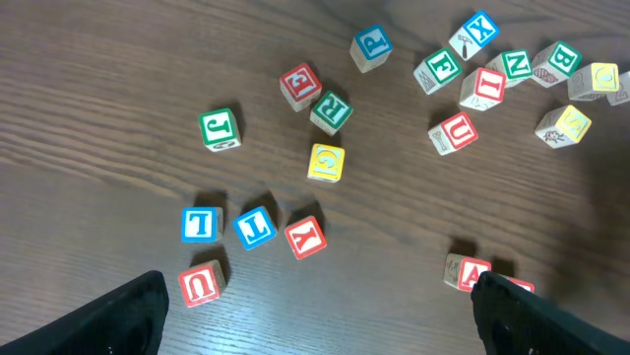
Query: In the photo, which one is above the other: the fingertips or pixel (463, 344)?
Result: The fingertips appear above pixel (463, 344) in the photo.
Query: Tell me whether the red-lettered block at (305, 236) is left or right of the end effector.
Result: That's left.
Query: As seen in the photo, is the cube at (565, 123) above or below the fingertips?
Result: In the photo, the cube at (565, 123) is above the fingertips.
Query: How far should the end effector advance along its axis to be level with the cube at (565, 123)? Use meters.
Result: 0.237m or so.
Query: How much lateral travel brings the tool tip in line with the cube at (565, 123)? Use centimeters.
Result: It comes to 24.8cm right.
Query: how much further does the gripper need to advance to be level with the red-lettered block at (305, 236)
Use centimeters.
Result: Roughly 16.3cm ahead of the tips.
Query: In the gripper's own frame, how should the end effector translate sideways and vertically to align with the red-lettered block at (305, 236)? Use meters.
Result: The gripper should go 0.010m left and 0.101m down.
